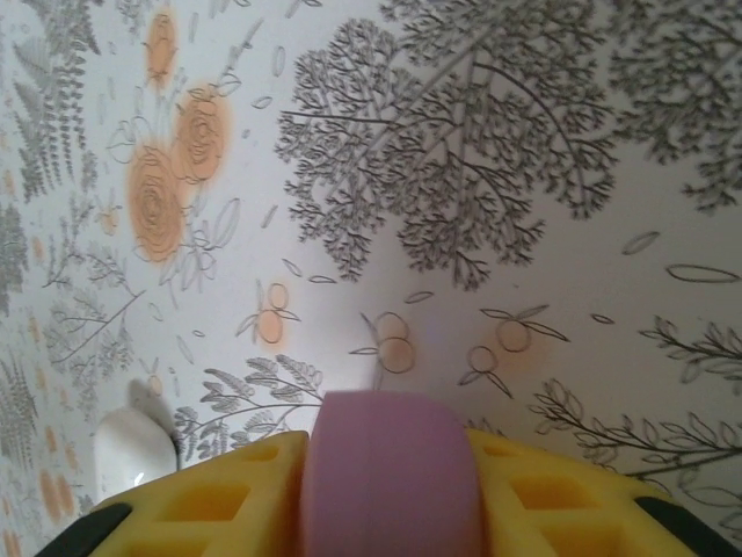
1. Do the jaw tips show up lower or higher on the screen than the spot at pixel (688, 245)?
Lower
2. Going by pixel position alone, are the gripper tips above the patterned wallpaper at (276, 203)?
No
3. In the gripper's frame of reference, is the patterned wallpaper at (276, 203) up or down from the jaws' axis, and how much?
Up by 36 mm
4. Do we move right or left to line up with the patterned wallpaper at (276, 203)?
Left
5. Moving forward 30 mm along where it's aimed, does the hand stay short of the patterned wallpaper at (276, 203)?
Yes
